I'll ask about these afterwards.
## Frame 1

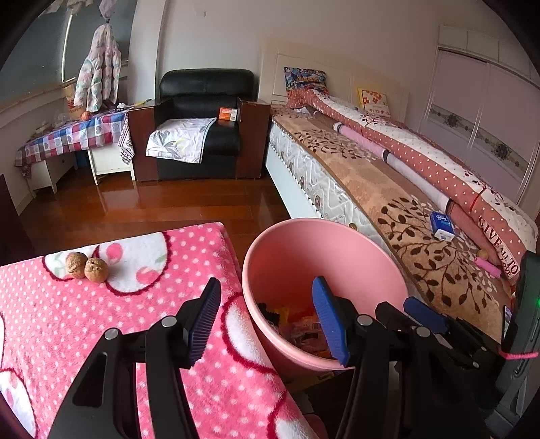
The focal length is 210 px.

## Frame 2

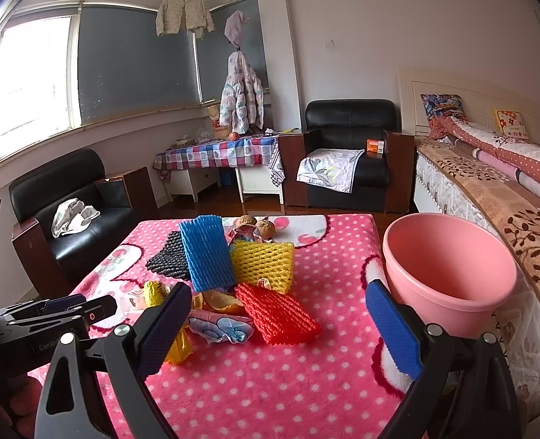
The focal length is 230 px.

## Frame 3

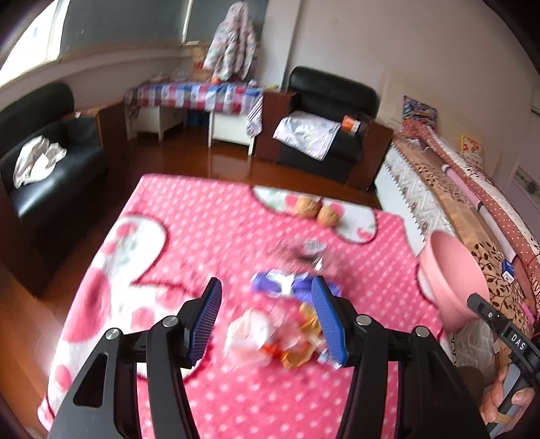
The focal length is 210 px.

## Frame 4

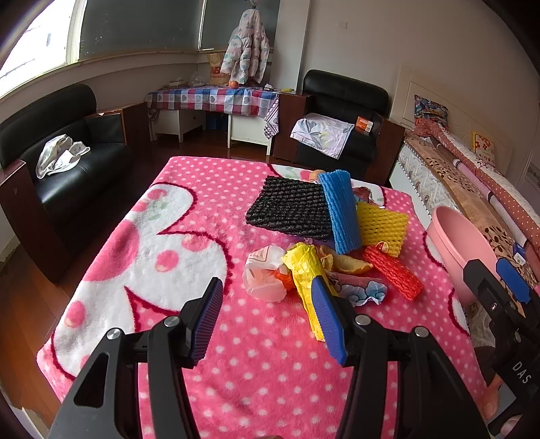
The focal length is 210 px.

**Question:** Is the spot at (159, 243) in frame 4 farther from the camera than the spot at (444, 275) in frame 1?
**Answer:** no

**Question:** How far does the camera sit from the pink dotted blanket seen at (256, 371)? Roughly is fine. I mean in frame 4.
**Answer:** around 0.15 m

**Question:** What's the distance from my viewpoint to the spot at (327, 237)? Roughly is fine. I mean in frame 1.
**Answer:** around 0.33 m

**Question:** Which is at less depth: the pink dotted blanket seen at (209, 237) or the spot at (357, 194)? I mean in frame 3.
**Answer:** the pink dotted blanket seen at (209, 237)

